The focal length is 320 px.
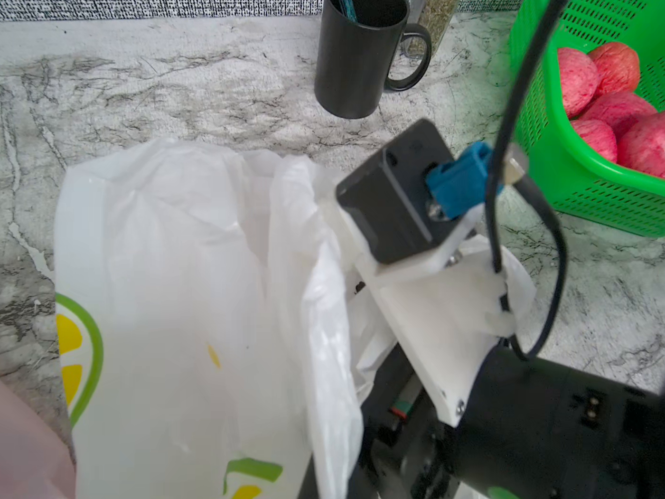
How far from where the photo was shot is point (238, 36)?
0.391m

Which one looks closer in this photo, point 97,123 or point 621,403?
point 621,403

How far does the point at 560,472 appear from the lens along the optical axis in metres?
0.092

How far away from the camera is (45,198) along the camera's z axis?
271mm

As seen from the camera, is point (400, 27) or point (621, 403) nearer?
point (621, 403)

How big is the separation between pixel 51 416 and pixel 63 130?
0.777ft

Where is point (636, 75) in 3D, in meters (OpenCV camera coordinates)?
(0.356, -0.191, 0.392)

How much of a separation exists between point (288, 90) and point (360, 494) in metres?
0.379

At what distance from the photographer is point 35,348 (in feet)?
0.740

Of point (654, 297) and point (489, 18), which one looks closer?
point (654, 297)

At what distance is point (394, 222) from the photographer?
10.0cm

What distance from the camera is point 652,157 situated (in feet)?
0.979

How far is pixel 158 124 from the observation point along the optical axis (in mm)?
322

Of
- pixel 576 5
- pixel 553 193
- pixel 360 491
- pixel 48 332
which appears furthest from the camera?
pixel 576 5

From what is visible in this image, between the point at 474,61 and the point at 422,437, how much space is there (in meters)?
0.492

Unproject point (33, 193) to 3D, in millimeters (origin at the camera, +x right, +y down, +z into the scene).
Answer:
(-256, -45, 271)

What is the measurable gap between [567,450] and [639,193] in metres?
0.321

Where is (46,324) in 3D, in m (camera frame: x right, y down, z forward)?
(-0.216, 0.053, 0.233)

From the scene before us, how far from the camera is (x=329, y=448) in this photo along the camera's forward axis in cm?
7.3

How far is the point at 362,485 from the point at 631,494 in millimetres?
78

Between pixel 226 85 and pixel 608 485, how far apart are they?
405 mm

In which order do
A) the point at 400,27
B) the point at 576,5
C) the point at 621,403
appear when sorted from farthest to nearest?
the point at 576,5 → the point at 400,27 → the point at 621,403

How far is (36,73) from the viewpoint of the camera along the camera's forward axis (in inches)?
12.51
